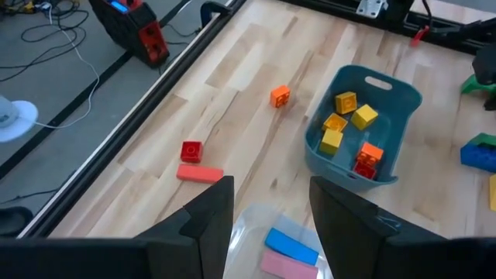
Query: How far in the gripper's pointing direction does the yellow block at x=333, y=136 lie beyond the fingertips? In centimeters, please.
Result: 31.0 cm.
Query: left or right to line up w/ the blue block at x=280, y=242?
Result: It's right for the blue block at x=280, y=242.
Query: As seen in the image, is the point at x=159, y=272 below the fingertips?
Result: Yes.
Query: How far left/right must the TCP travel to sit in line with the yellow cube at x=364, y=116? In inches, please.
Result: From here, 7.6 in right.
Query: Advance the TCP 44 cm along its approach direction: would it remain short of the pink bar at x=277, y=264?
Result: no
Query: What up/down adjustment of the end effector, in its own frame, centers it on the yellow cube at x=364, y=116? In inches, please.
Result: The up/down move of the end effector in its own frame that lines it up with the yellow cube at x=364, y=116 is 2.1 in down.
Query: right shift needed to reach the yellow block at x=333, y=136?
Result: yes
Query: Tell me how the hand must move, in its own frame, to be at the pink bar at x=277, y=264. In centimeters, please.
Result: Measured from the fingertips in the gripper frame, the pink bar at x=277, y=264 lies 2.8 cm right, 23.0 cm down and 17.8 cm forward.
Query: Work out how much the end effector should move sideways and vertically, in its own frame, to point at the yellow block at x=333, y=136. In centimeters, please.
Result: Move the gripper 13.1 cm right and 8.1 cm down.
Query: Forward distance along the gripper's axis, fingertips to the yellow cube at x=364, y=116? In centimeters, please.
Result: 34.0 cm or so.
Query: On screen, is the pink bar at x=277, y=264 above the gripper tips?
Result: No.
